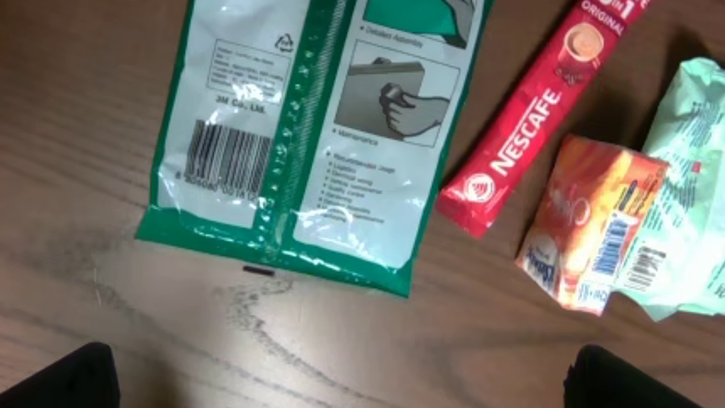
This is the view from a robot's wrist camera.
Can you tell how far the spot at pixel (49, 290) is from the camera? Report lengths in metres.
I'd estimate 0.28 m.
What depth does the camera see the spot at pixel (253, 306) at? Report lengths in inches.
11 in or so.
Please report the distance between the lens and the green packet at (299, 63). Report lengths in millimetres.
Depth: 243 mm.
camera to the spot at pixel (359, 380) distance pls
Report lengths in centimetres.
Close to 31 cm.
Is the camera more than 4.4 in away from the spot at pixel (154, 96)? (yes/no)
Yes
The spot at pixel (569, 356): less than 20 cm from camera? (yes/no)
No
